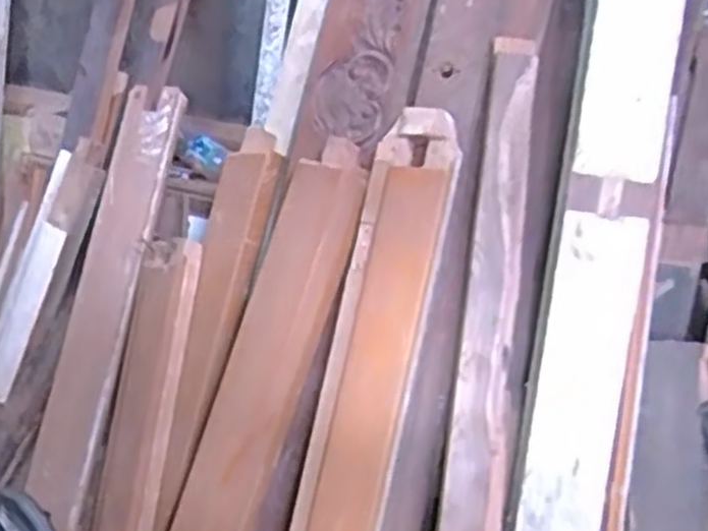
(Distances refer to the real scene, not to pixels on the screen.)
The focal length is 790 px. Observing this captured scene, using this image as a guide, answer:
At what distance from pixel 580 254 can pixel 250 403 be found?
588 millimetres

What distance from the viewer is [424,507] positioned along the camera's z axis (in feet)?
4.160

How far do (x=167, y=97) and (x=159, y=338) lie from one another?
0.551 meters

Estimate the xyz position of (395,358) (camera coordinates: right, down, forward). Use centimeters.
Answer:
(6.3, 14.4, 121.7)

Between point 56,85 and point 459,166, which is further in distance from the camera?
point 56,85

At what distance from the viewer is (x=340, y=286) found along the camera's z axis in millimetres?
1297

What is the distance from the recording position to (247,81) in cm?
193.5

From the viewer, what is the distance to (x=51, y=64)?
7.068 ft

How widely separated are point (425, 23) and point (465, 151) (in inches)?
9.37

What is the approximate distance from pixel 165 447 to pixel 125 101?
76.4 cm

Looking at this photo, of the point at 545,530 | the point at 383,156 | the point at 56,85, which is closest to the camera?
the point at 545,530

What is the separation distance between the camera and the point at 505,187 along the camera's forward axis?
1.271 metres

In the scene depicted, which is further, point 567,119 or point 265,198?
point 265,198

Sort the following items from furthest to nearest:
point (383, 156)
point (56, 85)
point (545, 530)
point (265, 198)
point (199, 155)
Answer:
point (56, 85) > point (199, 155) > point (265, 198) > point (383, 156) > point (545, 530)

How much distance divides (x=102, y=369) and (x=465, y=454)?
29.99 inches

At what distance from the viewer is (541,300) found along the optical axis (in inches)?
49.10

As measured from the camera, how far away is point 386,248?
1.266m

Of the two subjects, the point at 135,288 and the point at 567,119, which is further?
the point at 135,288

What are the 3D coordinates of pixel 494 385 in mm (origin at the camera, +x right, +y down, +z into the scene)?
(217, 187, 1244)

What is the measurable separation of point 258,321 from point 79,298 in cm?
47.4

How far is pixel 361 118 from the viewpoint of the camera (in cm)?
138.4

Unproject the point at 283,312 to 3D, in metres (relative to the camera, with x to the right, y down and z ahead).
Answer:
(-0.120, 0.081, 1.339)

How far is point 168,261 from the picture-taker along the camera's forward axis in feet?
5.001
